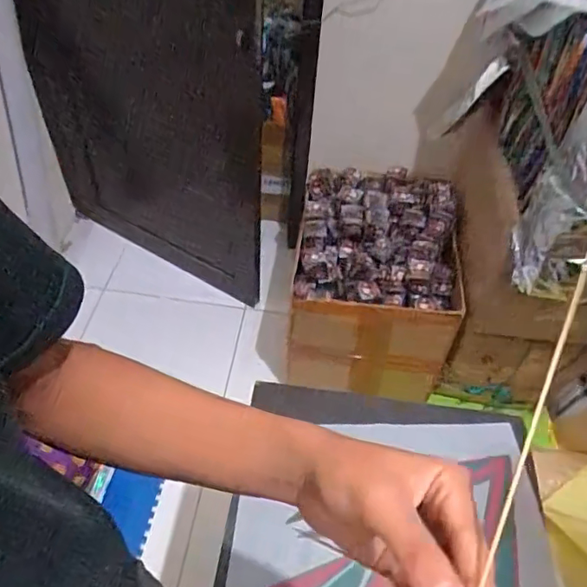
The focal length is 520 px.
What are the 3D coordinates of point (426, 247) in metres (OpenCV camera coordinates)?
(0.362, -0.126, 1.421)

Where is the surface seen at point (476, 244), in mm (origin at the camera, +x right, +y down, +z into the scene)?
(480, -128, 1366)

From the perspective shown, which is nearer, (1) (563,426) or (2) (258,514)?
(2) (258,514)

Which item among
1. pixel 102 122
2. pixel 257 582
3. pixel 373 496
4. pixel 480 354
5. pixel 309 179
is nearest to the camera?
pixel 373 496

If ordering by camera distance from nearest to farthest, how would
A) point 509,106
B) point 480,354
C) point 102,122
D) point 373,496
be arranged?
point 373,496, point 509,106, point 480,354, point 102,122

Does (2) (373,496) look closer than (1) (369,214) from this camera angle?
Yes

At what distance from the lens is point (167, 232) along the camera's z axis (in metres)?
1.938

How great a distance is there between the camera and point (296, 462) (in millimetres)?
330

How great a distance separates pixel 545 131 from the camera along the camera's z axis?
3.377 ft

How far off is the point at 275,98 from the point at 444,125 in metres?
0.623

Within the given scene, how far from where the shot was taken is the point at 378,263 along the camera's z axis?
139.5 centimetres

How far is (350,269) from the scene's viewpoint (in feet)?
4.652

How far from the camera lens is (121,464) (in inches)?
15.01

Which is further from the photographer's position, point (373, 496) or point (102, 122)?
point (102, 122)

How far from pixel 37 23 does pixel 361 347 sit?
1.299 m

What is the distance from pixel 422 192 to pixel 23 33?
1.263 metres

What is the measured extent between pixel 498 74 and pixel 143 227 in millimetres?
1312

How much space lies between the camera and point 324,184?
5.195 feet

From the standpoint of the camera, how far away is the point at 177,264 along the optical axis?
1957 mm

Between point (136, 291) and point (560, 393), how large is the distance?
1443 mm

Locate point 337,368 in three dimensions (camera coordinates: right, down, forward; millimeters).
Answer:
(127, 217, 1513)

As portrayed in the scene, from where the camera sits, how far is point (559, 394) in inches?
58.85

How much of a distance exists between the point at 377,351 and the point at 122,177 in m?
1.148
